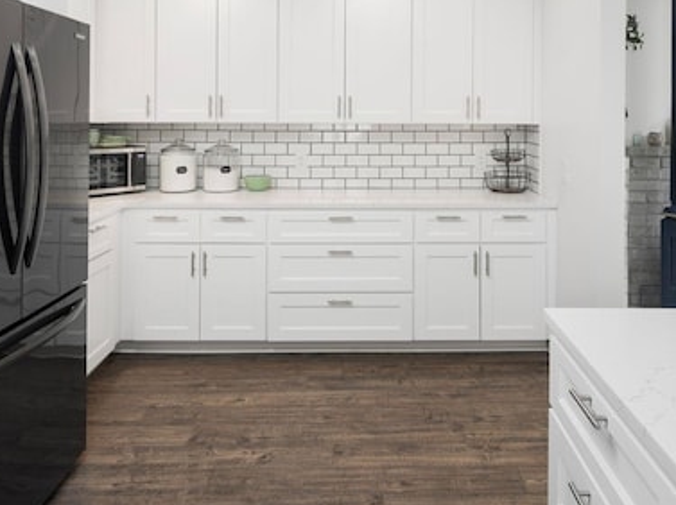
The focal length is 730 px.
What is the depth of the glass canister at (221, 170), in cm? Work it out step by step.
Edge pixels: (220, 141), (220, 193)
Real size ≈ 33.4 cm
Apparent size = 193 − 141 = 52 px
Distance from the camera = focal length × real size / apparent size = 730 × 33.4 / 52 = 468.9 cm
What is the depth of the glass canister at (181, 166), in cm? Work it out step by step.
Edge pixels: (178, 141), (178, 193)
Real size ≈ 33.0 cm
Apparent size = 193 − 141 = 52 px
Distance from the camera = focal length × real size / apparent size = 730 × 33.0 / 52 = 463.3 cm
